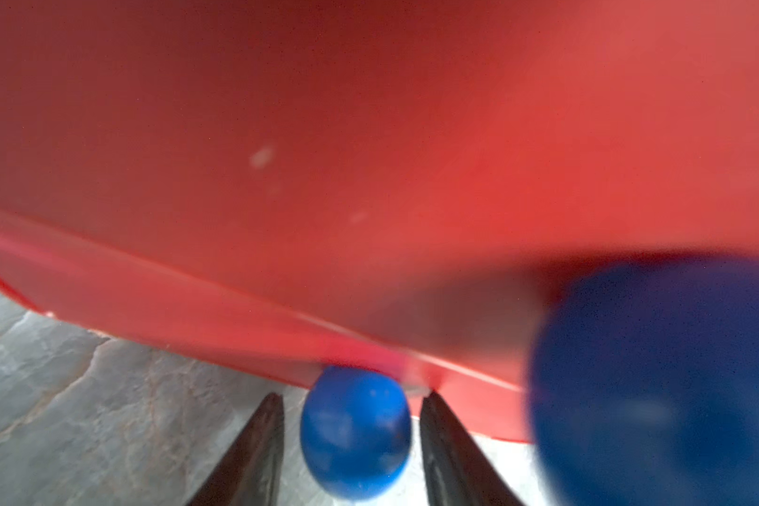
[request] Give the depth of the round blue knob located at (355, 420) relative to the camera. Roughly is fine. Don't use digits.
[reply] Three inches.
